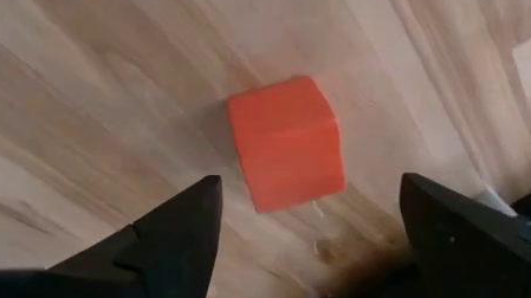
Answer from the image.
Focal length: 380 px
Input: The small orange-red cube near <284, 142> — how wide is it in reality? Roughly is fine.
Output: 3 centimeters.
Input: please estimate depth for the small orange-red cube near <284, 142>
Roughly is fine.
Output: 11 centimeters.
